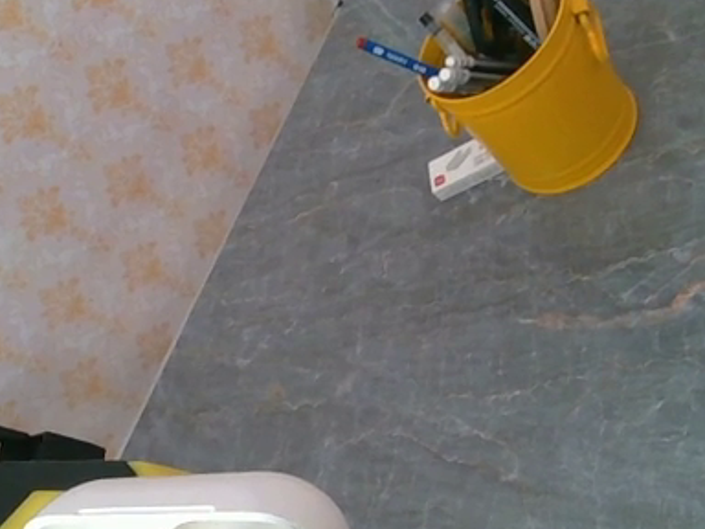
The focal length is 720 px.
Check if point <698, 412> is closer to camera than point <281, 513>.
no
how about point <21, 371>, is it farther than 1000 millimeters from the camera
no
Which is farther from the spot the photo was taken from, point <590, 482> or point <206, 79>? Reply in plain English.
point <206, 79>
